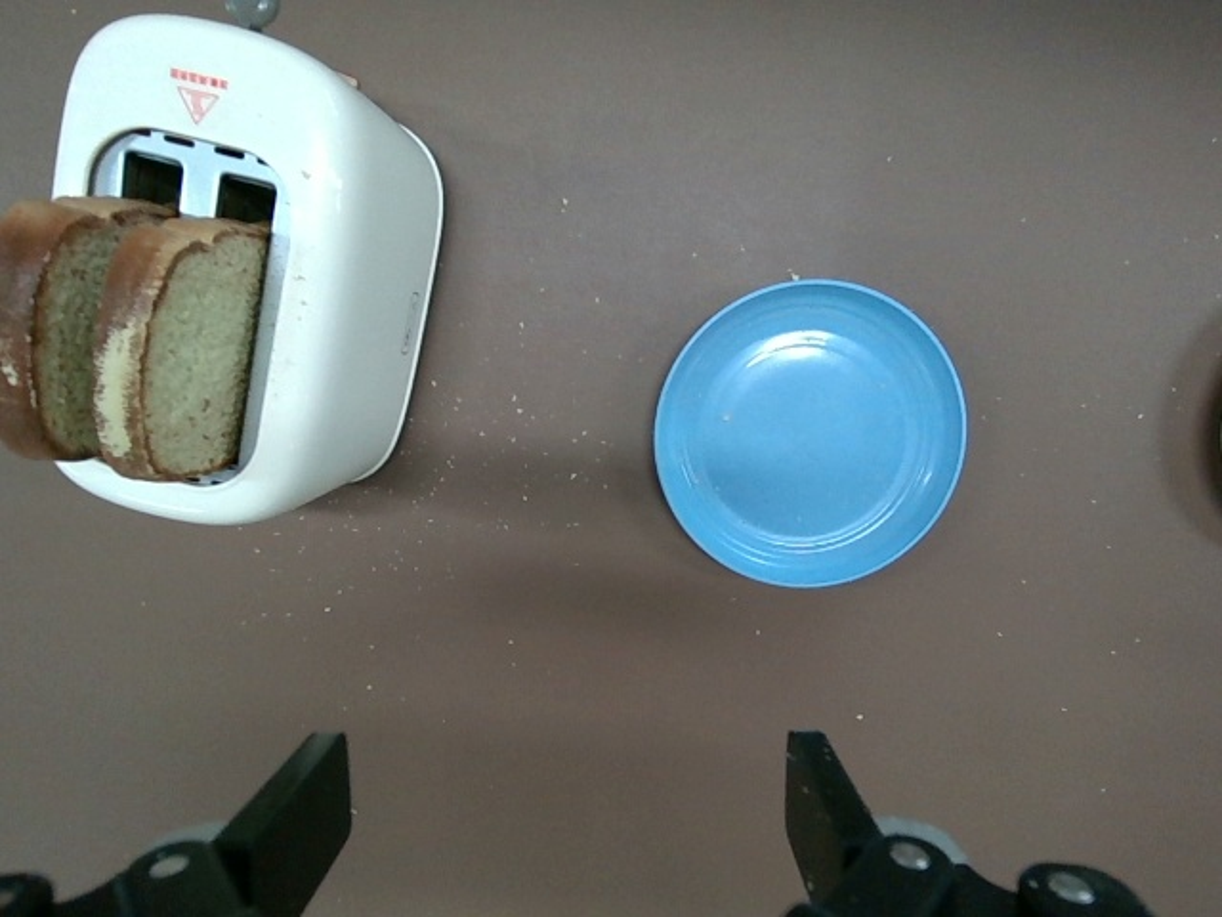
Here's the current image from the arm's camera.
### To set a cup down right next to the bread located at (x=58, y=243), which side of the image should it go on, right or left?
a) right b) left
b

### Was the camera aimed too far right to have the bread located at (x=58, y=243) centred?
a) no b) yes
b

